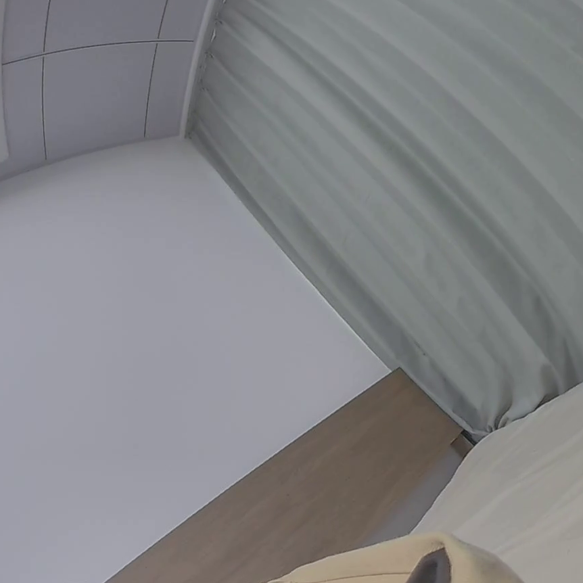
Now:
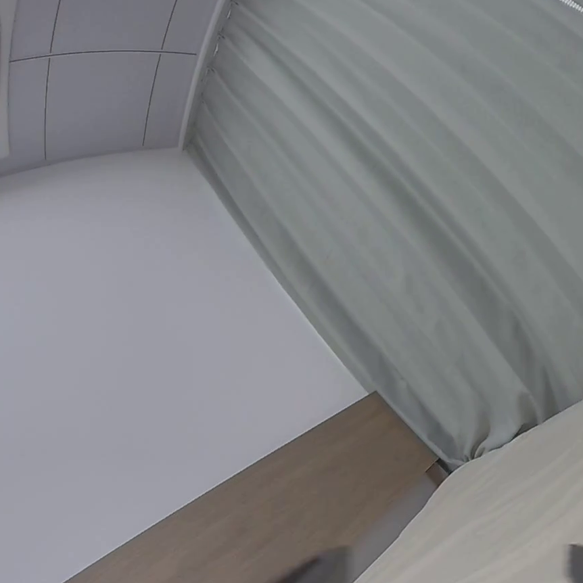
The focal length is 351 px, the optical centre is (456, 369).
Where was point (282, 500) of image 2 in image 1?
[318, 477]
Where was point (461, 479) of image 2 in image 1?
[487, 449]
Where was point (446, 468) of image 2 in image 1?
[471, 439]
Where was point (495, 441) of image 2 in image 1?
[518, 412]
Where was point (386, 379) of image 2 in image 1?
[409, 356]
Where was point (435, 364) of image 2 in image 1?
[457, 339]
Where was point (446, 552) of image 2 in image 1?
[487, 517]
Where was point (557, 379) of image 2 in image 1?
[578, 351]
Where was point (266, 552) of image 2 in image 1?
[307, 528]
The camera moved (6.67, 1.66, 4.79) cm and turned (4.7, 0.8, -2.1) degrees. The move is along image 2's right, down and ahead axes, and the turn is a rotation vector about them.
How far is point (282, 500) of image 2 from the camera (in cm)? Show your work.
Same point in image 1: (318, 477)
Lens distortion: too large to triangulate
Estimated depth ≈ 100.4 cm
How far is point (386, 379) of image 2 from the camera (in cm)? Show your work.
Same point in image 1: (409, 356)
Lens distortion: small
With the camera's turn undone = (409, 356) rotated by (-4.7, -0.8, 2.1) degrees = (404, 383)
Shift in x = 404 − 386 = 18 px
Pixels from centre = 404 − 456 = -52 px
Depth = (focal length × move right − pixels from centre × move ahead) ÷ shift = (351 × 6.67 − (-52) × 4.79) ÷ 18 = (2341.17 − (-249.08)) ÷ 18 = 2590.25 ÷ 18 = 143.9 cm
